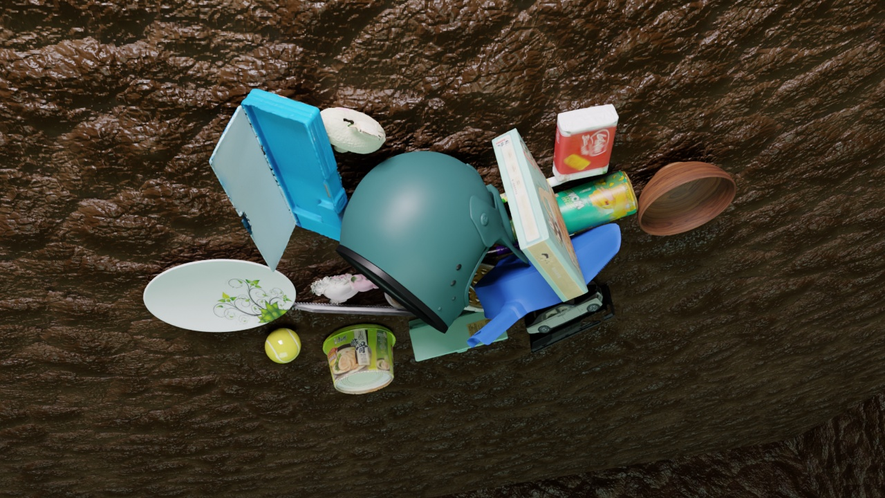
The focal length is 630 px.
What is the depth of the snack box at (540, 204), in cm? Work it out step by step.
Edges: (501, 135), (569, 300)
Real size ≈ 23.5 cm
Size in pixels = √((569 − 501)² + (300 − 135)²) = 178 px
Depth = focal length × real size / size in pixels = 630 × 23.5 / 178 = 83.2 cm
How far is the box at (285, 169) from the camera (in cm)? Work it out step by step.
Edges: (259, 89), (327, 237)
Real size ≈ 19.9 cm
Size in pixels = √((327 − 259)² + (237 − 89)²) = 163 px
Depth = focal length × real size / size in pixels = 630 × 19.9 / 163 = 76.9 cm
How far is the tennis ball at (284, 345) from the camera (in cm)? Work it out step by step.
Edges: (264, 345), (301, 345)
Real size ≈ 6.8 cm
Size in pixels = 301 − 264 = 37 px
Depth = focal length × real size / size in pixels = 630 × 6.8 / 37 = 115.8 cm
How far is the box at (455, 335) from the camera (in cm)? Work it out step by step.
Edges: (409, 336), (488, 320)
Real size ≈ 16.0 cm
Size in pixels = √((488 − 409)² + (336 − 320)²) = 81 px
Depth = focal length × real size / size in pixels = 630 × 16.0 / 81 = 124.4 cm
